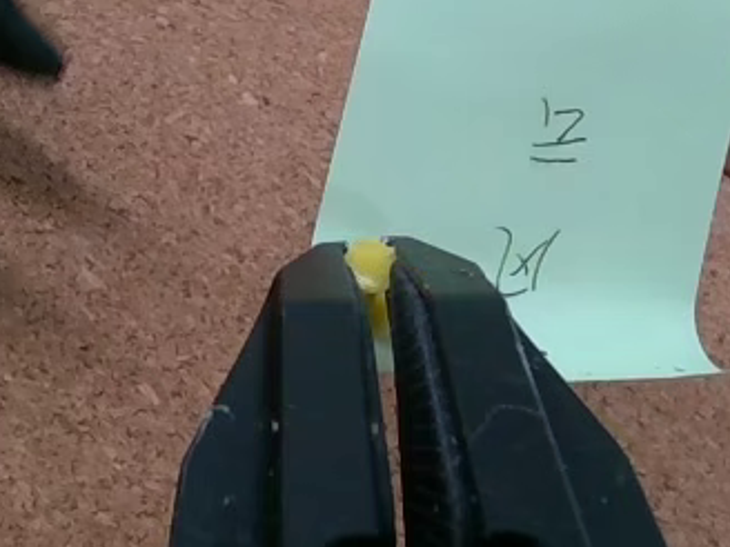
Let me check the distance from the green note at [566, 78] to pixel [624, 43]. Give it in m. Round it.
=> Roughly 0.01 metres.
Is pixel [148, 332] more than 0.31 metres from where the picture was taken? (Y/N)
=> N.
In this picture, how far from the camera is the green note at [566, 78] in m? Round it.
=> Roughly 0.12 metres.
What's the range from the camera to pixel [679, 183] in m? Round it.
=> Roughly 0.13 metres.
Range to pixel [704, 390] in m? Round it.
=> Roughly 0.20 metres.
